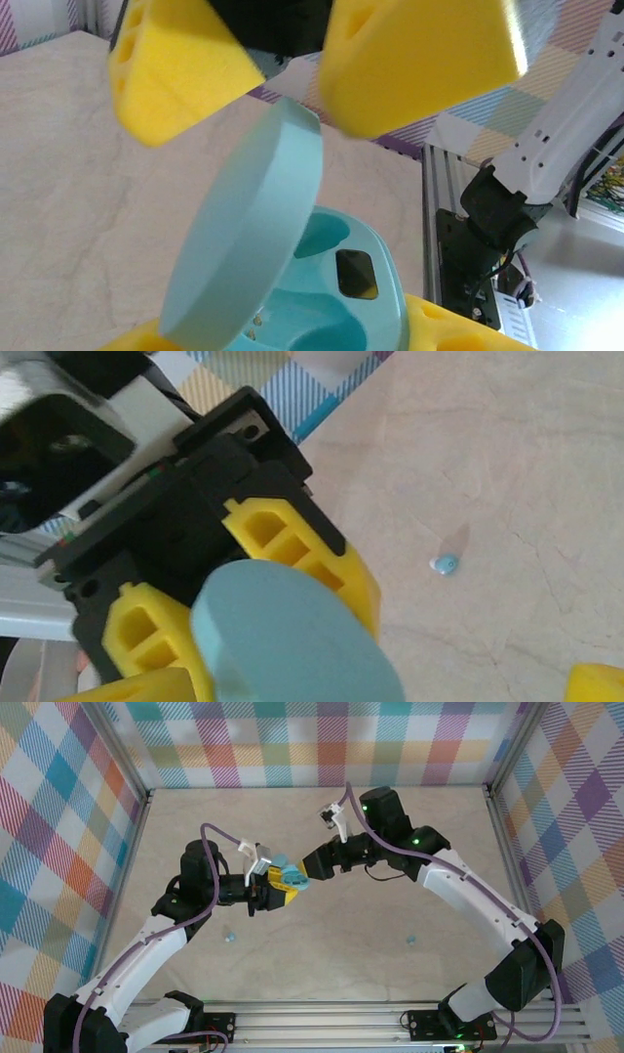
Horizontally, the tiny blue bud @ column 445, row 565 is offset from the gripper to the right.
By my estimate, the tiny blue bud @ column 445, row 565 is 0.439 metres from the camera.
